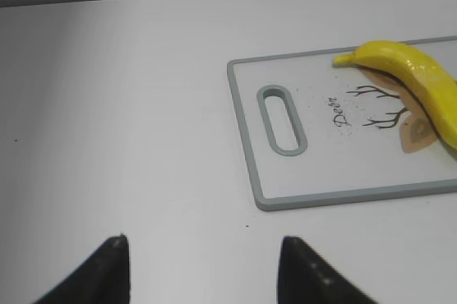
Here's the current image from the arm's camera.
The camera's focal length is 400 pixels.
[request] How far must the end effector move forward until its tips are level with the board located at <317, 197>, in centimetres?
[reply] 24.6 cm
[request] How far to the side of the end effector does the board located at <317, 197> lie, in centimetres?
[reply] 11.2 cm right
